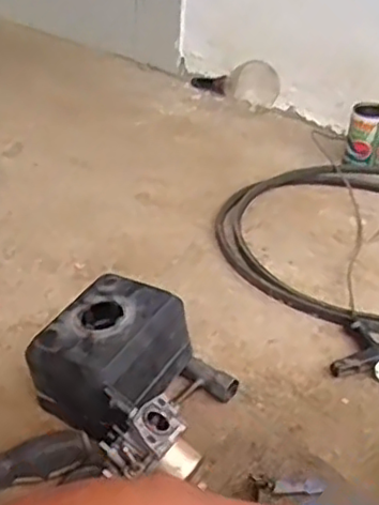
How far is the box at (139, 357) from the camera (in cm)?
58.2
